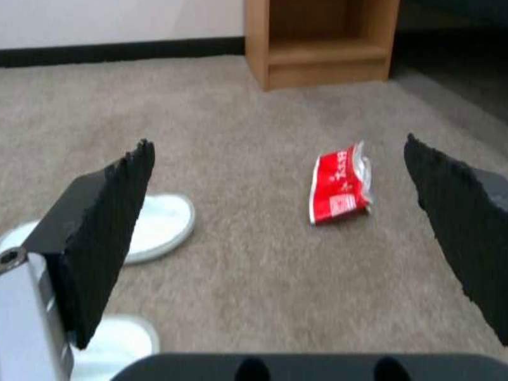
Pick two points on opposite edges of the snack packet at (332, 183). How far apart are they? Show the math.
Real size ≈ 10.9 cm
Edges: (310, 189), (371, 175)
Size in the image = sqrt((371 - 310)^2 + (189 - 175)^2) = 63 px
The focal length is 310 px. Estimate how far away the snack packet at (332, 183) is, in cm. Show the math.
Distance = focal length * real size / size in the image = 310 * 10.9 / 63 = 53.6 cm
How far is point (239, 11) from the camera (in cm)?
108.3
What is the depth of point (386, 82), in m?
0.925
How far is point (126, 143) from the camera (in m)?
0.654
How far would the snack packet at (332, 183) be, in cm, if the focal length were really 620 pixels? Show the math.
Distance = focal length * real size / size in the image = 620 * 10.9 / 63 = 107.3 cm
